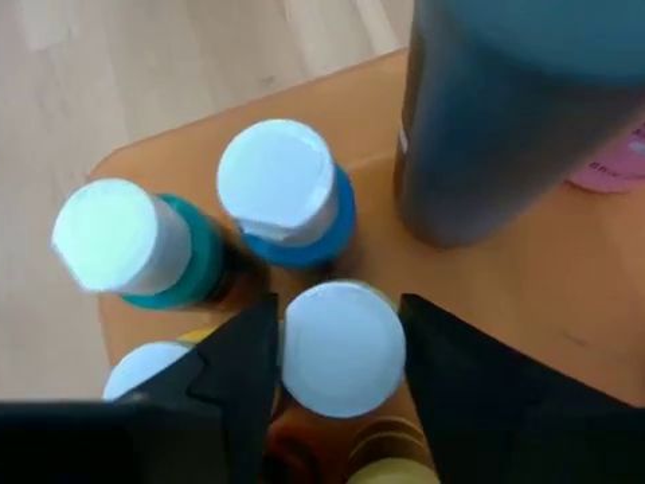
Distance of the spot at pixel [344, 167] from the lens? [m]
0.200
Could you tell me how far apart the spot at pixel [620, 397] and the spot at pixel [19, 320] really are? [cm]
26.4
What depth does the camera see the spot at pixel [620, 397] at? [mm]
170
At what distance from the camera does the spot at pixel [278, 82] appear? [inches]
8.3
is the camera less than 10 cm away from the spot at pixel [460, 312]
no
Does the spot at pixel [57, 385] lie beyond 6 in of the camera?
yes
